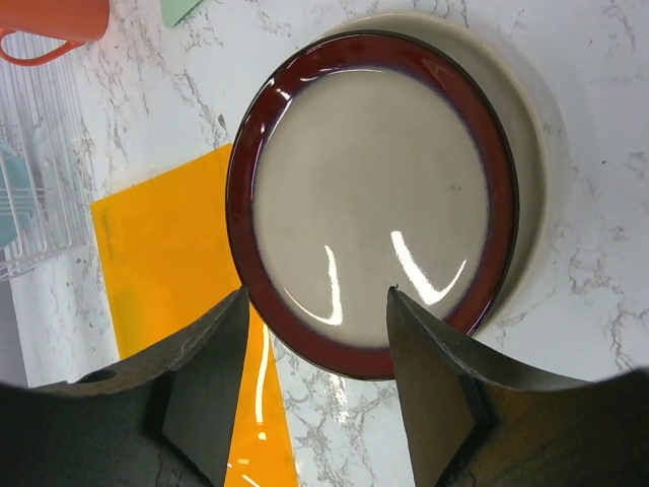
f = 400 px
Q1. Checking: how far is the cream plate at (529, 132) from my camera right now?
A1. 19.5 cm

